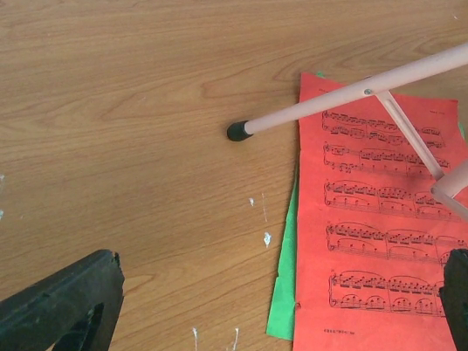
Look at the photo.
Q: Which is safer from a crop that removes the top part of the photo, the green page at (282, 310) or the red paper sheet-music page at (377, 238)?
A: the green page
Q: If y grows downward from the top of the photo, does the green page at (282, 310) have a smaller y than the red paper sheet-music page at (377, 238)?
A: no
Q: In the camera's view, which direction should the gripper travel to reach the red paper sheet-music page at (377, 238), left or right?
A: right
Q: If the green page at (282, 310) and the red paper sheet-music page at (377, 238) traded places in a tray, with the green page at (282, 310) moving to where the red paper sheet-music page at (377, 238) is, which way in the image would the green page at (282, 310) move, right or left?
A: right
